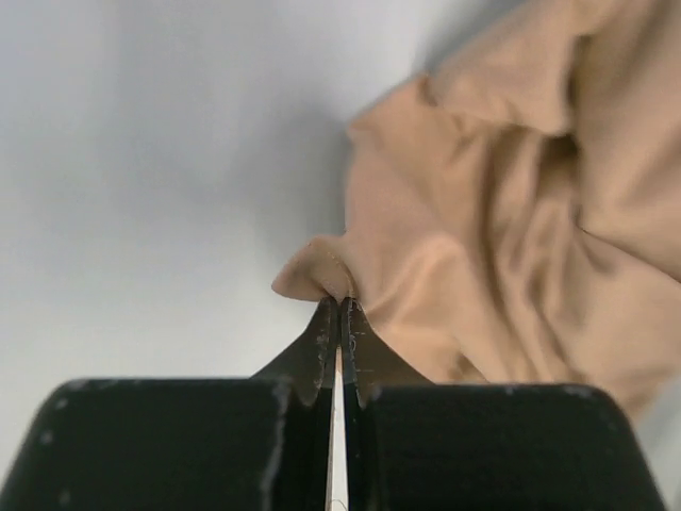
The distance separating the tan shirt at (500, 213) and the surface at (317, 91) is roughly 11cm.
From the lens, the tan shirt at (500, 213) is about 22cm away.
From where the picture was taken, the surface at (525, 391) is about 3cm away.
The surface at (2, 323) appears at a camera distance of 17cm.
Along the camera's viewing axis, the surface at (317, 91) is 18cm out.
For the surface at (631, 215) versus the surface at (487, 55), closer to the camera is the surface at (487, 55).
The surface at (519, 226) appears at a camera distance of 22cm.
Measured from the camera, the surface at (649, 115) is 19cm away.
